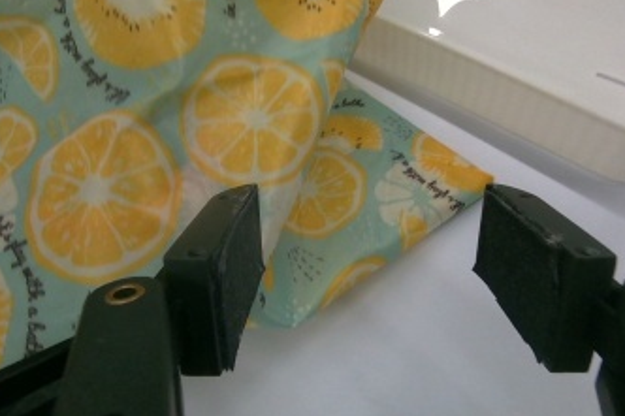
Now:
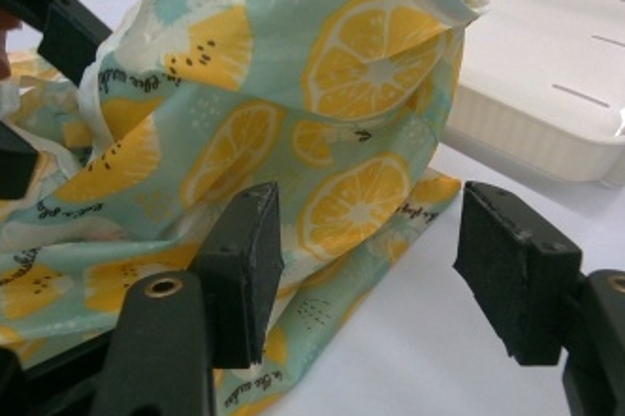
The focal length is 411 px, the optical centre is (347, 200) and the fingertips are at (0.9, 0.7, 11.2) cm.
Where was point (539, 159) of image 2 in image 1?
[582, 155]
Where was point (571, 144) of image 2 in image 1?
[623, 139]
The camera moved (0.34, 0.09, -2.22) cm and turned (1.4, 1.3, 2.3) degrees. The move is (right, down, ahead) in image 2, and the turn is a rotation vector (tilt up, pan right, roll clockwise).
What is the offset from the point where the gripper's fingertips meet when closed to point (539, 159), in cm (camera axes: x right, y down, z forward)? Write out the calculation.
In image 1: (582, 155)
Lens distortion: small
Without the rotation = (582, 155) rotated by (-1.4, -1.3, -2.3) degrees = (567, 157)
Parallax in x = 567 - 539 = 28 px
Pixels from centre = 567 - 347 = 220 px
Depth = (focal length · move right - pixels from centre · move ahead) / parallax = (411 · 0.34 - 220 · (-2.22)) / 28 = (139.74 - (-488.4)) / 28 = 628.14 / 28 = 22.4 cm
Right of the camera = (x - centre x) · depth / focal length = (539 - 347) · 22.4 / 411 = 10.5 cm
Down from the camera = (y - centre y) · depth / focal length = (159 - 200) · 22.4 / 411 = -2.2 cm
Offset = (right, down, depth) - fingertips = (10.5, -2.2, 22.4) - (0.9, 0.7, 11.2) = (9.6, -2.9, 11.2) cm
Between the fingers? no
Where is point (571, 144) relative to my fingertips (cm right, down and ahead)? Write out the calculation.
In image 1: (623, 139)
Lens distortion: small
Without the rotation = (623, 139) rotated by (-1.4, -1.3, -2.3) degrees = (606, 139)
Parallax in x = 606 - 571 = 35 px
Pixels from centre = 606 - 347 = 259 px
Depth = (focal length · move right - pixels from centre · move ahead) / parallax = (411 · 0.34 - 259 · (-2.22)) / 35 = (139.74 - (-574.98)) / 35 = 714.72 / 35 = 20.4 cm
Right of the camera = (x - centre x) · depth / focal length = (571 - 347) · 20.4 / 411 = 11.1 cm
Down from the camera = (y - centre y) · depth / focal length = (144 - 200) · 20.4 / 411 = -2.8 cm
Offset = (right, down, depth) - fingertips = (11.1, -2.8, 20.4) - (0.9, 0.7, 11.2) = (10.2, -3.5, 9.2) cm
Between the fingers? no
